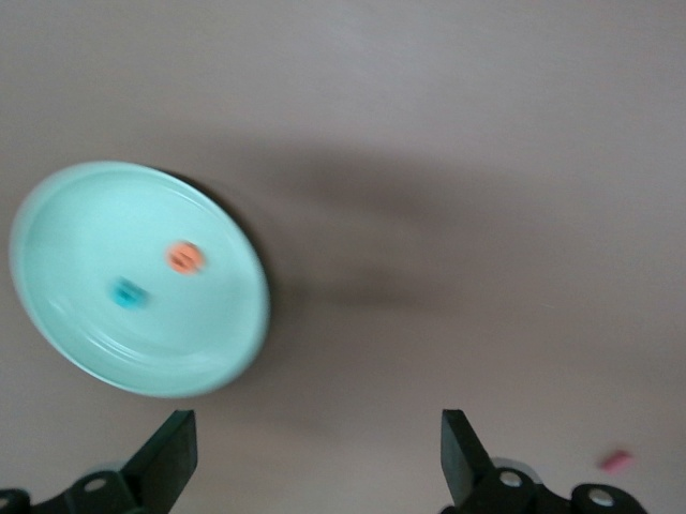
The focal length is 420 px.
viewer distance to pixel 136,478:
113mm
estimated depth of pixel 508,27:
264mm
pixel 656,233 depth (from camera):
306mm
nearer to lens (pixel 474,132 / pixel 240,320):
pixel 474,132
range to pixel 304,248:
327mm
